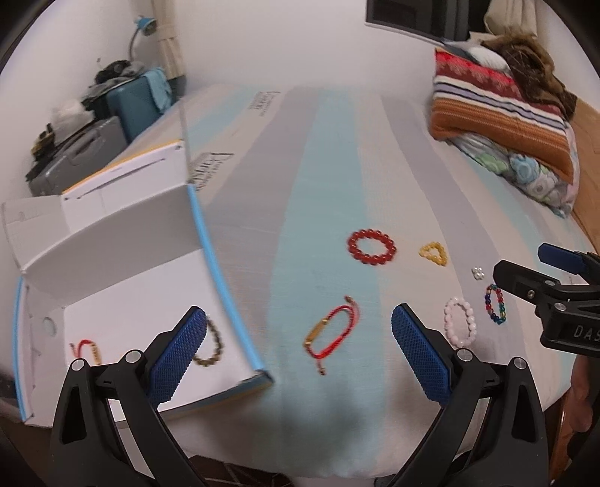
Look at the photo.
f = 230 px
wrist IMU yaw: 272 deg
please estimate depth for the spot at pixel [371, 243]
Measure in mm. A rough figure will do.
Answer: approx. 351 millimetres
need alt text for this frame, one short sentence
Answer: Colourful bracelets lie on a striped mattress next to a white box with blue edges.
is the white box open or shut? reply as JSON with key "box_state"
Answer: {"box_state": "open"}
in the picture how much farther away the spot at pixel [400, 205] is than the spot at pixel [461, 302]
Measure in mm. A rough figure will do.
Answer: approx. 152 millimetres
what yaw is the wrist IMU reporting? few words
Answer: 272 degrees
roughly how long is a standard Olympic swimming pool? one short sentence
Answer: An Olympic swimming pool is 50 metres long.
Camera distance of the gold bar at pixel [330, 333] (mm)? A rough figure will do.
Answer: approx. 260 millimetres
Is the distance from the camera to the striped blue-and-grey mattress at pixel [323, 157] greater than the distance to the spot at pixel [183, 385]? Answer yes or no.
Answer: yes
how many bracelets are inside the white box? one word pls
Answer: Two
